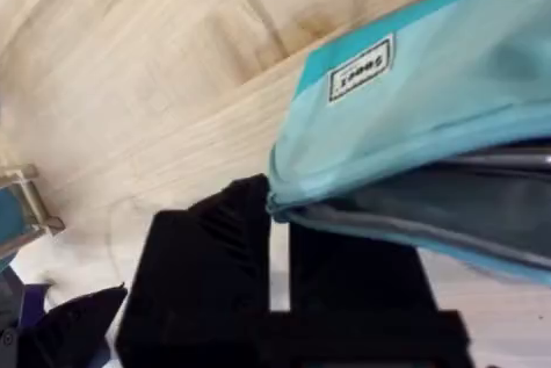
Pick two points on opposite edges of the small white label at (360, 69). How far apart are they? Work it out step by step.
Physical span ≈ 3.3 cm
Opposite edges: (330, 88), (392, 50)
Apparent span = √((392 − 330)² + (88 − 50)²) = 73 px
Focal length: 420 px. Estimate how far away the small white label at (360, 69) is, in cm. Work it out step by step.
Distance from the camera = focal length × physical span / apparent span = 420 × 3.3 / 73 = 19.0 cm
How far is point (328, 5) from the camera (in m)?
0.219
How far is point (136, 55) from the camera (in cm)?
30.8
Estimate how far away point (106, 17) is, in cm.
30.9
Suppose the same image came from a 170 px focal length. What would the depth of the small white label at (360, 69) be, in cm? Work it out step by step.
Distance from the camera = focal length × physical span / apparent span = 170 × 3.3 / 73 = 7.7 cm
